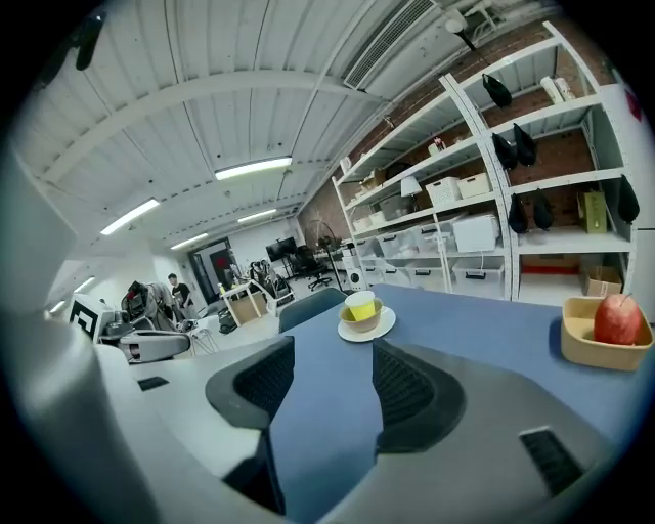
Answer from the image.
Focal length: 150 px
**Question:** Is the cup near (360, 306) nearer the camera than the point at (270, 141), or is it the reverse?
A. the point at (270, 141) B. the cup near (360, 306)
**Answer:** B. the cup near (360, 306)

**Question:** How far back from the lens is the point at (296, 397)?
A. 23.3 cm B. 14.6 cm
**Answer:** A. 23.3 cm

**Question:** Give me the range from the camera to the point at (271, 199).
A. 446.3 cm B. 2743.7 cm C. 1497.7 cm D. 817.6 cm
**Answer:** A. 446.3 cm

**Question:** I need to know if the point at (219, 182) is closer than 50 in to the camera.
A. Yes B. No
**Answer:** B. No

